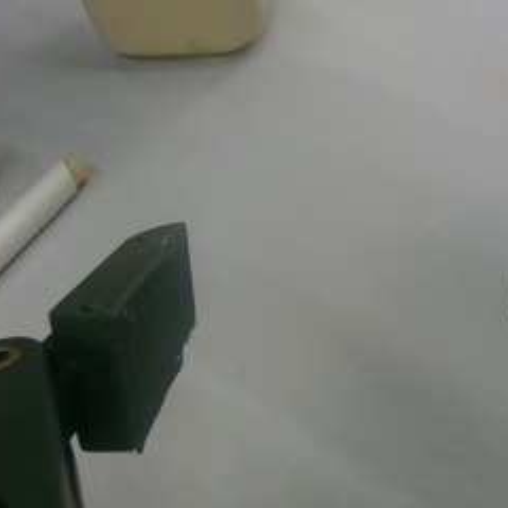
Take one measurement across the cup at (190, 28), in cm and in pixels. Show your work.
True size ~ 7.8 cm
Opposite edges: (96, 28), (263, 28)
Size in pixels = 263 - 96 = 167 px
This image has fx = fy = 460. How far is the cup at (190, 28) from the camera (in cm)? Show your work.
Depth = focal length * true size / size in pixels = 460 * 7.8 / 167 = 21.5 cm
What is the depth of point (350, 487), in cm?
12.9
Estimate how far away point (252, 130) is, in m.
0.203
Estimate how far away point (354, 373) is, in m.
0.146
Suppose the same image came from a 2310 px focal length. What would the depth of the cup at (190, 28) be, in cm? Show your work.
Depth = focal length * true size / size in pixels = 2310 * 7.8 / 167 = 107.9 cm
